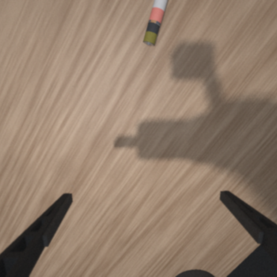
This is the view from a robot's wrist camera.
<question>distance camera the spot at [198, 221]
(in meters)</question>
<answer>That's 0.296 meters.</answer>
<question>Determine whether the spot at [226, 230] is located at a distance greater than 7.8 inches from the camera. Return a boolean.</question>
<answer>true</answer>
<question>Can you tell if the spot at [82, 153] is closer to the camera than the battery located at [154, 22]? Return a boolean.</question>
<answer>false</answer>
